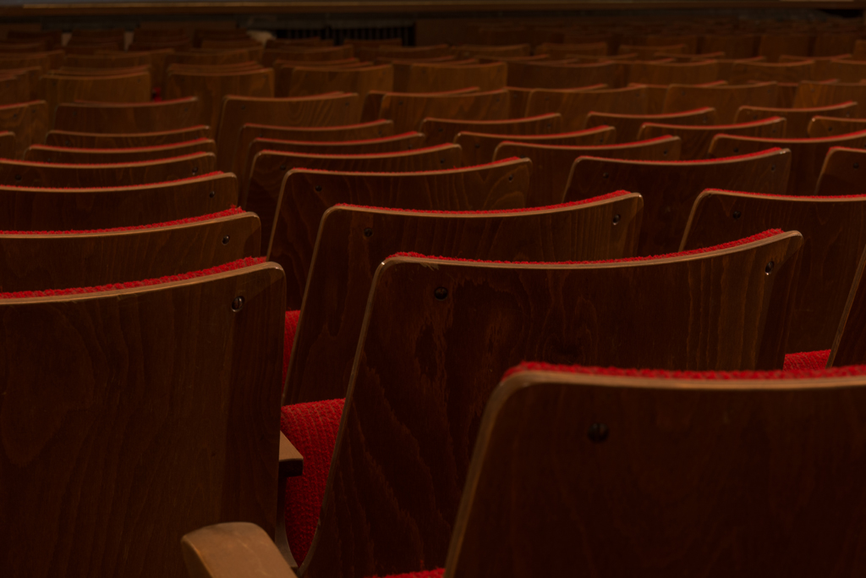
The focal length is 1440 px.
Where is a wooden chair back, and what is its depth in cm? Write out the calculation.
Position in the image: (676, 188)
Endpoints: (566, 199), (787, 176)
Apparent span = √((787 − 566)² + (199 − 176)²) = 222 px
Real span ≈ 44.3 cm
Depth = focal length × real span ÷ apparent span = 1440 × 44.3 ÷ 222 = 287.4 cm
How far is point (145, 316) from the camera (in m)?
1.623
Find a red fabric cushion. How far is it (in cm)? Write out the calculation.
Position in the image: (316, 467)
Endpoints: (298, 563), (316, 401)
Apparent span = √((316 − 298)² + (563 − 401)²) = 163 px
Real span ≈ 22.5 cm
Depth = focal length × real span ÷ apparent span = 1440 × 22.5 ÷ 163 = 198.8 cm
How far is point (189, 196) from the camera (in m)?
2.507
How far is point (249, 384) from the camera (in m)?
1.738
